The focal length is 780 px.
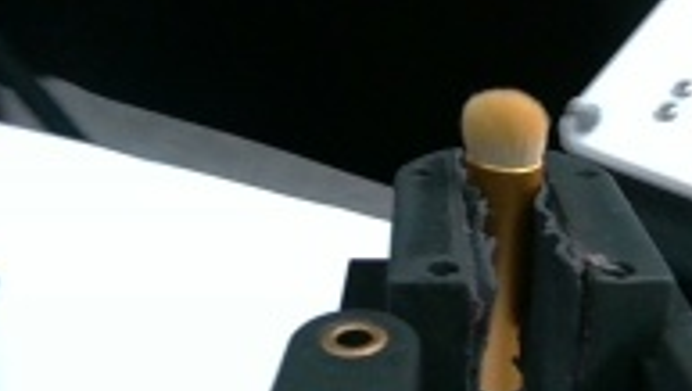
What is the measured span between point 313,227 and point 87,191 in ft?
0.496

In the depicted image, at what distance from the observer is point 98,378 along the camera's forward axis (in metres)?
0.405

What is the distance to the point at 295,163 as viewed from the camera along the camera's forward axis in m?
1.626

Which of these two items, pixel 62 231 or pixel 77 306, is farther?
pixel 62 231

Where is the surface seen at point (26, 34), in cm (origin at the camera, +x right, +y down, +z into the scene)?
(-63.1, -32.2, 162.0)

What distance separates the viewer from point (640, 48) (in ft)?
0.535

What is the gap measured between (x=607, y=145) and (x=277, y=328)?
0.320m

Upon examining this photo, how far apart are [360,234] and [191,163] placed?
111.6 cm

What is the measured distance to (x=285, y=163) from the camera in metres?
1.623

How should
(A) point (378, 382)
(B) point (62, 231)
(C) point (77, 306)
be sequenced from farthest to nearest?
(B) point (62, 231) > (C) point (77, 306) > (A) point (378, 382)

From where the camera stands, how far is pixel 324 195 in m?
1.536

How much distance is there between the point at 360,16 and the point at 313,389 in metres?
1.290

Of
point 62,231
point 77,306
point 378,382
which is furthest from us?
point 62,231

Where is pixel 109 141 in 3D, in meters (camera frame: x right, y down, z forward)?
(-0.472, -0.109, 1.628)

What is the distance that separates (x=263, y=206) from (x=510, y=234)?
0.448 m

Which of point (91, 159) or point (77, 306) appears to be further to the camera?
point (91, 159)

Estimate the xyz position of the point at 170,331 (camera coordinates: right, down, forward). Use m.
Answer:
(-0.094, 0.074, 0.436)

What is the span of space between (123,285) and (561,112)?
94.3cm

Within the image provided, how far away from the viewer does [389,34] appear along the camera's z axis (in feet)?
4.308

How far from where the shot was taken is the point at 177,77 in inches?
60.79

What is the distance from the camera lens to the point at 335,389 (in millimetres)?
66

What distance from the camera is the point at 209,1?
1417 millimetres
